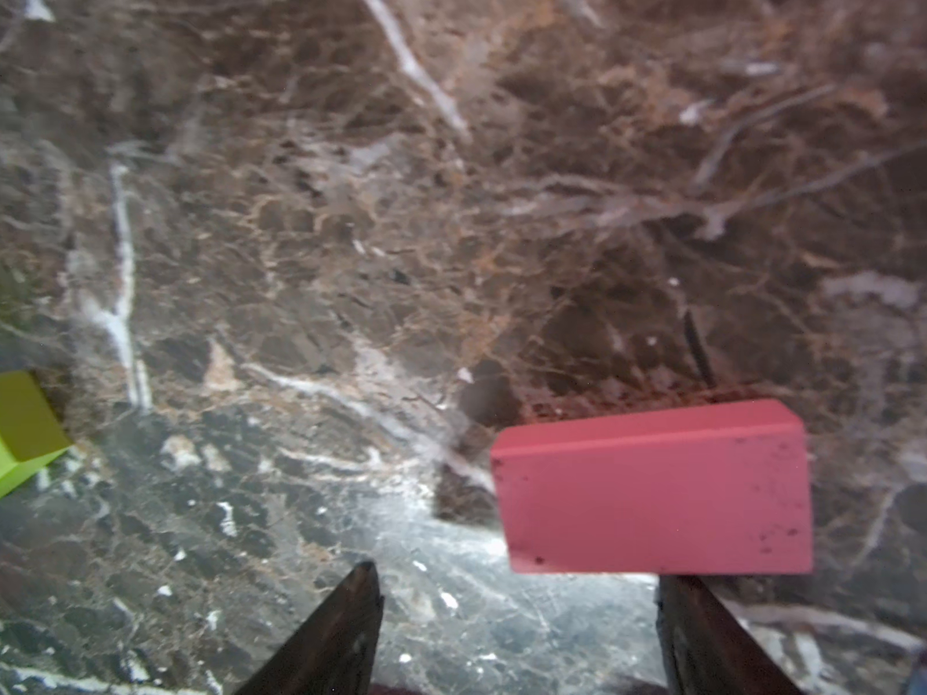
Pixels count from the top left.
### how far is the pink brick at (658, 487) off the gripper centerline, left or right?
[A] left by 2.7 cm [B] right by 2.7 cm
B

